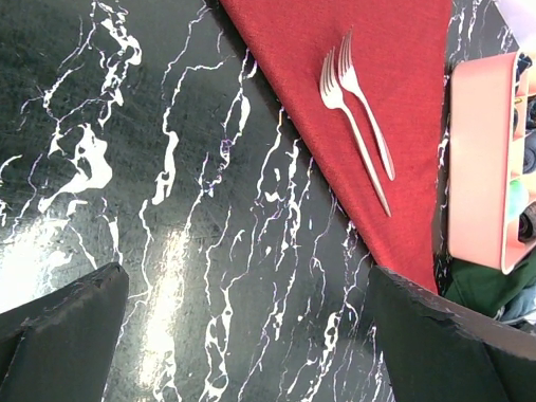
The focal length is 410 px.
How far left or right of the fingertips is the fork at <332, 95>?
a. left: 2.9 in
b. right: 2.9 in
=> b
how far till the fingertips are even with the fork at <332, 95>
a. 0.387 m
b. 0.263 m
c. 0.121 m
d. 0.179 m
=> b
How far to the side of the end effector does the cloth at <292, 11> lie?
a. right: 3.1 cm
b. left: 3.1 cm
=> a
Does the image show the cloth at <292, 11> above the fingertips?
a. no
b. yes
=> b
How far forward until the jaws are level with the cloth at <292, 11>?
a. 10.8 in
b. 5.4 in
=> a
